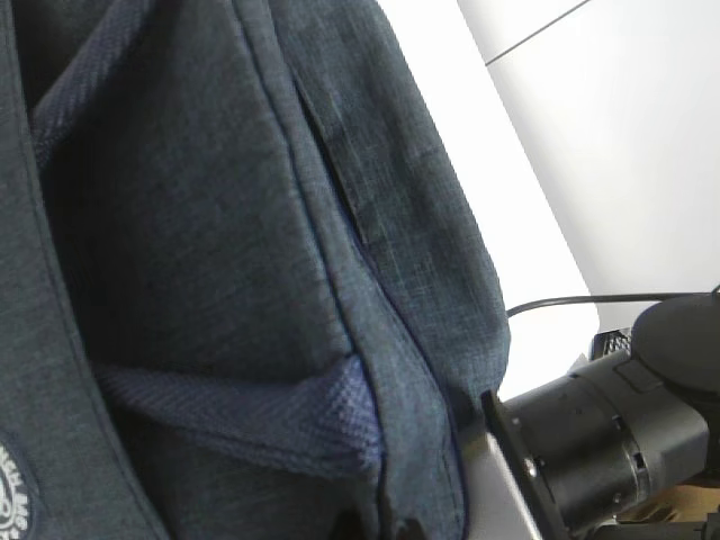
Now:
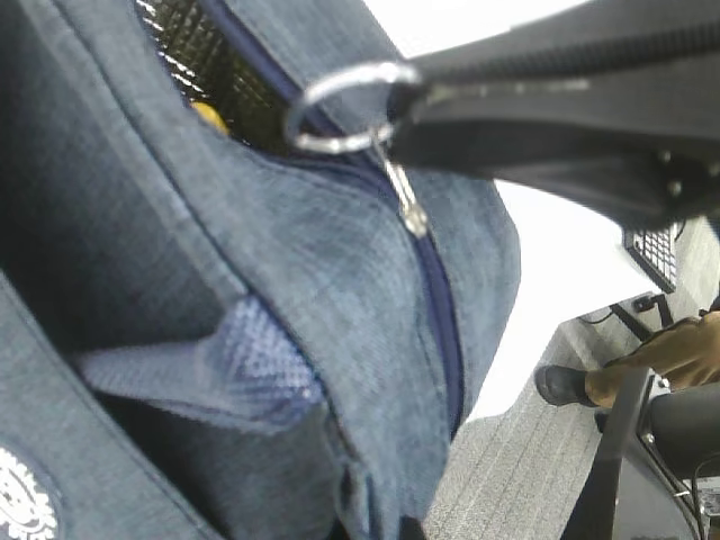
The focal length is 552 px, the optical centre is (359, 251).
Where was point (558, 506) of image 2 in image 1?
out of view
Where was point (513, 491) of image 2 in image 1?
out of view
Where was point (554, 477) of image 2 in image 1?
out of view
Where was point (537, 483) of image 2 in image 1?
out of view
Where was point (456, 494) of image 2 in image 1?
out of view
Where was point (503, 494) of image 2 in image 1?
out of view
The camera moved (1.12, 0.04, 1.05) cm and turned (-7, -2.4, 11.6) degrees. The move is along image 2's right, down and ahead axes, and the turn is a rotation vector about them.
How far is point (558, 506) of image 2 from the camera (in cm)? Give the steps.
Same point in image 1: out of view, so can't triangulate
Depth by eye ≈ 137.8 cm
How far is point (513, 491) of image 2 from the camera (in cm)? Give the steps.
Same point in image 1: out of view, so can't triangulate
Depth by eye ≈ 131.1 cm
